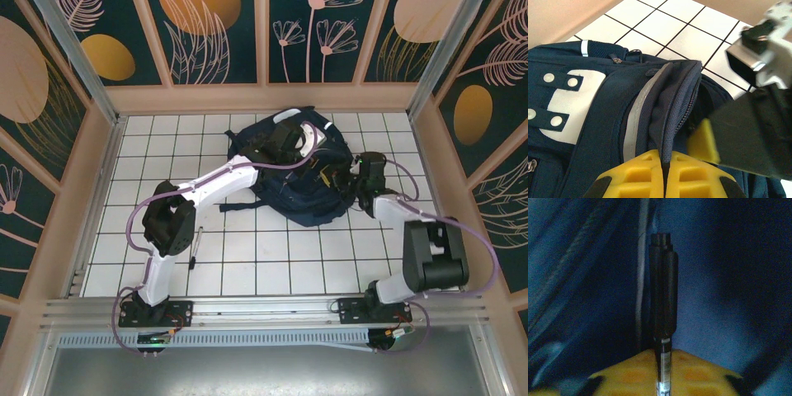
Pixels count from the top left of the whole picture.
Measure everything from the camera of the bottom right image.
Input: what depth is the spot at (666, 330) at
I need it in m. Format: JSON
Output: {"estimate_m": 0.079}
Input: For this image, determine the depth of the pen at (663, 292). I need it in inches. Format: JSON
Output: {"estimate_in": 3.0}
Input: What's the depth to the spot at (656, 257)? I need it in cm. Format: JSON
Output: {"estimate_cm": 7.2}
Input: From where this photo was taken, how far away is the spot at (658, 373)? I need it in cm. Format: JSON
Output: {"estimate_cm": 8.4}
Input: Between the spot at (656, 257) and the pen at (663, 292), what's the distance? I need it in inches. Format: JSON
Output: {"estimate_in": 0.6}
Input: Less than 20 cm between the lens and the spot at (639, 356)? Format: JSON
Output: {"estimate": true}
